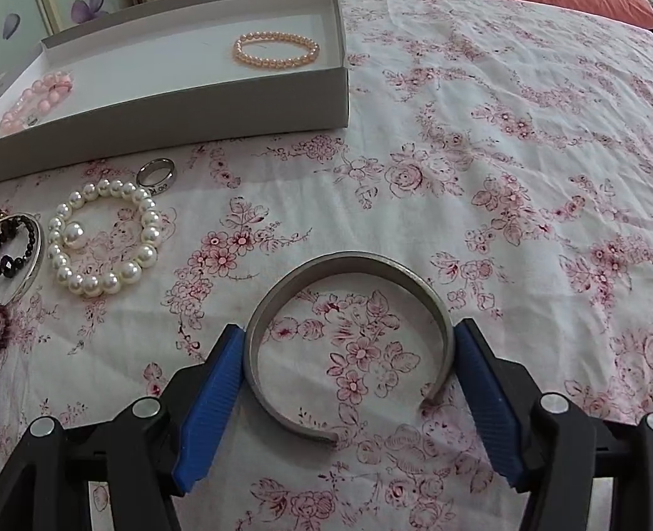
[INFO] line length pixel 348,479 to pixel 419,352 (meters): 0.047
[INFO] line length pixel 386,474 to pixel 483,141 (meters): 0.157
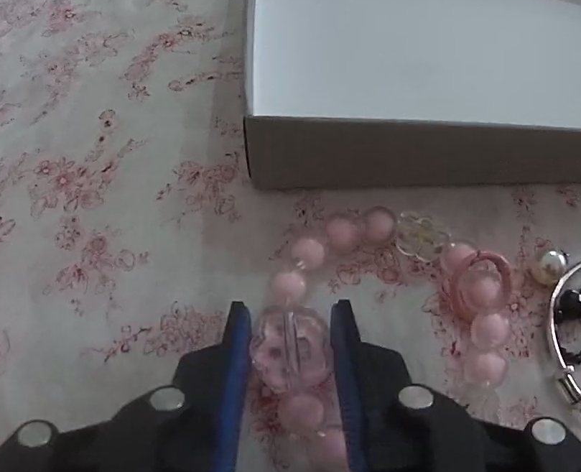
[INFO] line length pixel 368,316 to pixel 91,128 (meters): 0.139
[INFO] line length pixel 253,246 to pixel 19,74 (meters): 0.177
